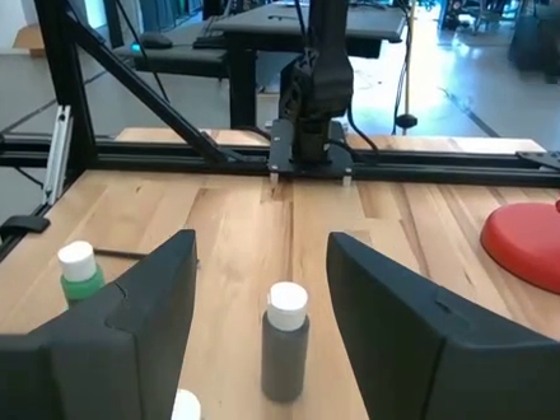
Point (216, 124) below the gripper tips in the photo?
No.
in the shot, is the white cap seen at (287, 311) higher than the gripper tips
No.
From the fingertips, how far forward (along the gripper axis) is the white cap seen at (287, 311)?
13.2 cm more.
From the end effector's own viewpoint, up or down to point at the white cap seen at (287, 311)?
Shift down.
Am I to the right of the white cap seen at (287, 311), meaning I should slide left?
No
